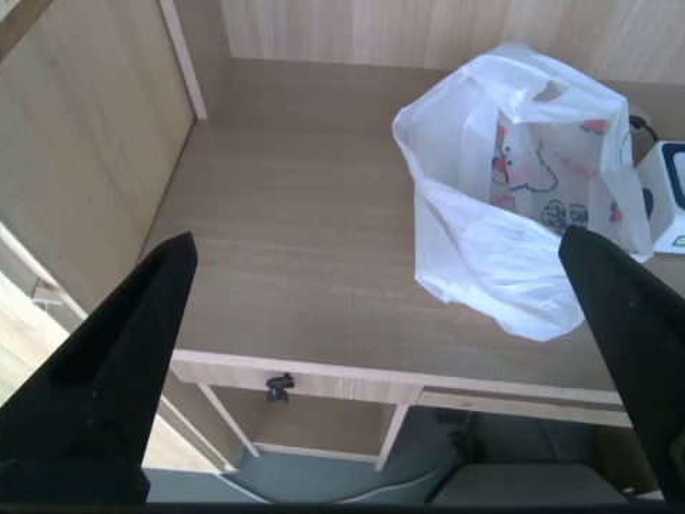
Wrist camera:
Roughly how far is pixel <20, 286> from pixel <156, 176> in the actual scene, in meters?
0.218
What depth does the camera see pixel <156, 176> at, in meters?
0.528
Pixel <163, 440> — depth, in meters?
0.735
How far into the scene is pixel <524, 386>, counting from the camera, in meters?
0.433
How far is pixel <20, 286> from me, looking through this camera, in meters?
0.342
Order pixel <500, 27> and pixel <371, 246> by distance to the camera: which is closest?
pixel <371, 246>
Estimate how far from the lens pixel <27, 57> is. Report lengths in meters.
0.317
